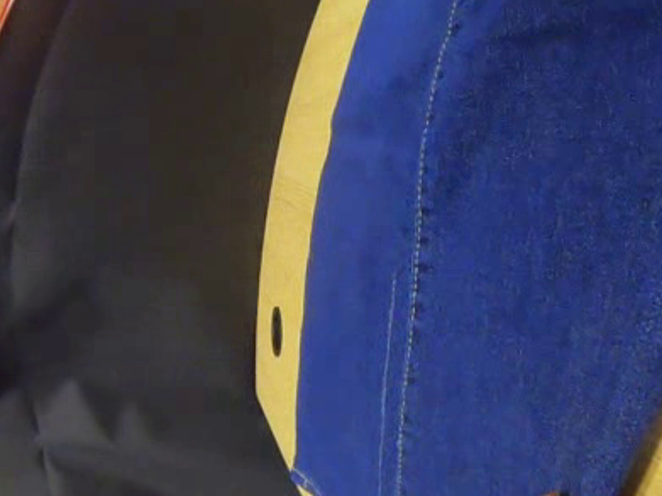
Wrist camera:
What's the distance from my viewpoint to pixel (535, 337)? Use cm.
14.4 centimeters.
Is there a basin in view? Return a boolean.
False
Locate the jeans and estimate the distance from the camera (cm). If it isn't there, say "not visible".
(564, 148), 13.7 centimeters
